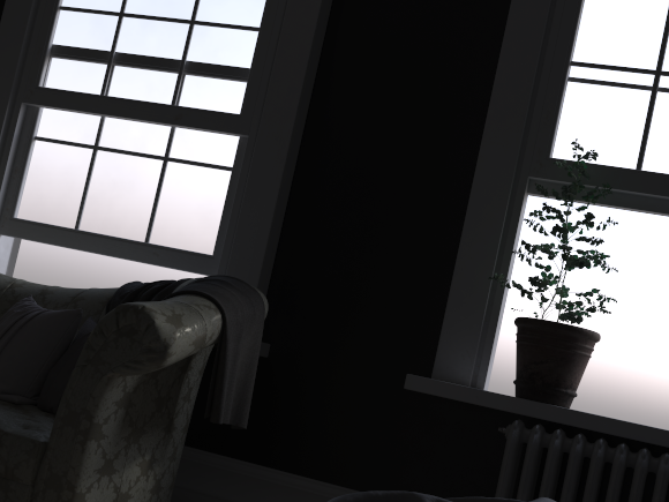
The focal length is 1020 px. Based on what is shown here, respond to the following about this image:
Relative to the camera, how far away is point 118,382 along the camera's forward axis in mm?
3410

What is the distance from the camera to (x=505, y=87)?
472 centimetres

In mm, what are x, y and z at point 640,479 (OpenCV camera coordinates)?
(1216, 907, 4012)

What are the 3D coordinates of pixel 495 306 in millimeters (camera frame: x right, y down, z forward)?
(725, 250, 4592)

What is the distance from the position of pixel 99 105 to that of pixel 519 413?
8.96 feet

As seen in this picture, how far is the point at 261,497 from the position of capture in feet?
16.0

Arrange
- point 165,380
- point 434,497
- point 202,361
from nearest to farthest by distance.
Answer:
point 434,497, point 165,380, point 202,361

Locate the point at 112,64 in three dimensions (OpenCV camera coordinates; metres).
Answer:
(-1.18, -0.99, 5.48)

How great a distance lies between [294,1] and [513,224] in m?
1.59

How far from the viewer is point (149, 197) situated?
5337 millimetres

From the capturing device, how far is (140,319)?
3.34 metres

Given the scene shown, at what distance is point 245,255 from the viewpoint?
16.4 feet

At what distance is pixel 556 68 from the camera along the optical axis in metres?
4.70

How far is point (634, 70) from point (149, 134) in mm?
2454

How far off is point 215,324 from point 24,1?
291 centimetres

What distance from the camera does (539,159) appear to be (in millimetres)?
4649

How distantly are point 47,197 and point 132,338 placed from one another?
7.87ft

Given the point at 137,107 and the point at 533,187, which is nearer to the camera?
the point at 533,187

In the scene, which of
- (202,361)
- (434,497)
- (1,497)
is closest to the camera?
(434,497)

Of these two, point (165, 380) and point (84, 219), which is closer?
point (165, 380)

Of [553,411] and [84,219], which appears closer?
[553,411]

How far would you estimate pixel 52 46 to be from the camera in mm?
5618

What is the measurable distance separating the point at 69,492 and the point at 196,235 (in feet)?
6.75
